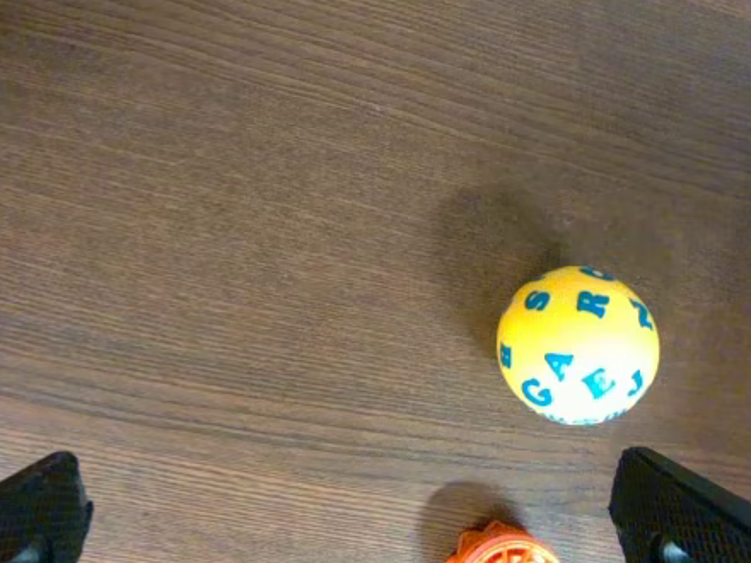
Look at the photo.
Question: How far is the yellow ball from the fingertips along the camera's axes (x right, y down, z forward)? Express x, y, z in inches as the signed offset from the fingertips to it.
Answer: 3.4, -0.5, 4.5

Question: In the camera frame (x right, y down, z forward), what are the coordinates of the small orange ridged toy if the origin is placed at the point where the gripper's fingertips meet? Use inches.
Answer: 2.6, 3.4, 5.7

